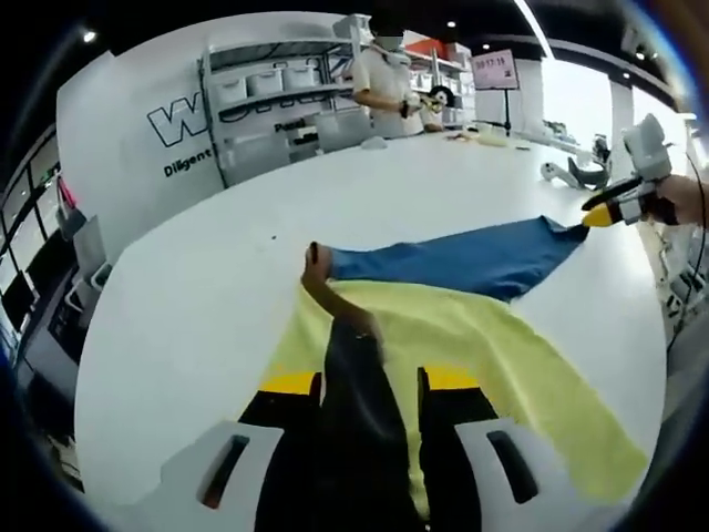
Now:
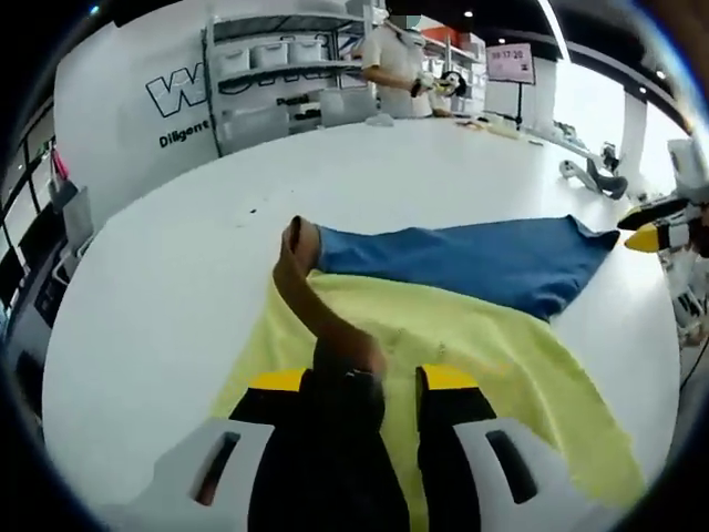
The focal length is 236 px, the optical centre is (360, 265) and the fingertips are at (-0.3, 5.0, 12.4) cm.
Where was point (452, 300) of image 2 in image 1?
[430, 292]
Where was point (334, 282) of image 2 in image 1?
[344, 286]
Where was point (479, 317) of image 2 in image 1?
[449, 303]
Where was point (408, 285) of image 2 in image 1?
[398, 284]
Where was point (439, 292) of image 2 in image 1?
[421, 287]
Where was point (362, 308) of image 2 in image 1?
[365, 302]
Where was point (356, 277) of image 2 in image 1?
[359, 281]
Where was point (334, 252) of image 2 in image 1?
[342, 265]
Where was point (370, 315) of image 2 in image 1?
[371, 306]
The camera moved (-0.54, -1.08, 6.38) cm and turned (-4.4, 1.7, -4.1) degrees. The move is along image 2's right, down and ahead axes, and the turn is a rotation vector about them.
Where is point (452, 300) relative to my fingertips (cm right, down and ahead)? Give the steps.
In image 1: (430, 292)
Lens distortion: too large to triangulate
Depth ≈ 14.8 cm
Right of the camera ≈ 6.2 cm
Down from the camera ≈ 2.4 cm
From the fingertips = (right, down, depth) − fingertips = (6.2, 2.4, 14.8) − (-0.3, 5.0, 12.4) = (6.5, -2.6, 2.4) cm
Would closing now pinch that exact spot? no
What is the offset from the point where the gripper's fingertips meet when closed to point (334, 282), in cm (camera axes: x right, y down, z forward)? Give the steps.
In image 1: (344, 286)
Lens distortion: too large to triangulate
Depth ≈ 16.5 cm
Right of the camera = (x − centre x) × depth / focal length = (334 − 360) × 16.5 / 236 = -1.8 cm
Down from the camera = (y − centre y) × depth / focal length = (282 − 265) × 16.5 / 236 = 1.2 cm
From the fingertips = (right, down, depth) − fingertips = (-1.8, 1.2, 16.5) − (-0.3, 5.0, 12.4) = (-1.5, -3.8, 4.1) cm
Would closing now pinch that exact spot? no
